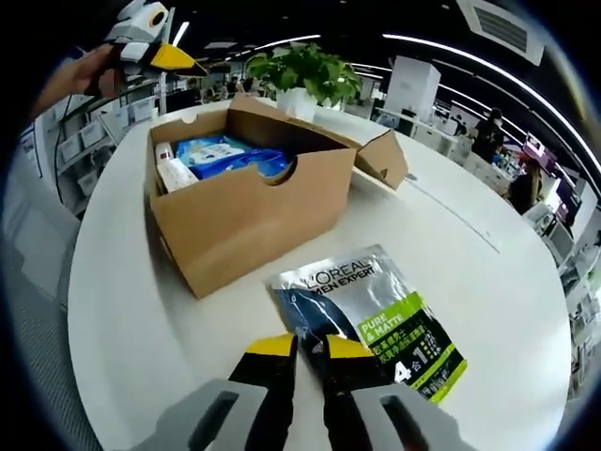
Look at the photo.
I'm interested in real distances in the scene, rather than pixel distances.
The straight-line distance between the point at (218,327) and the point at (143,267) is 10.4 cm.
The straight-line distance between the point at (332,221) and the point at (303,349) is 12.5 cm.
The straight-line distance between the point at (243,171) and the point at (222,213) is 2.7 cm.
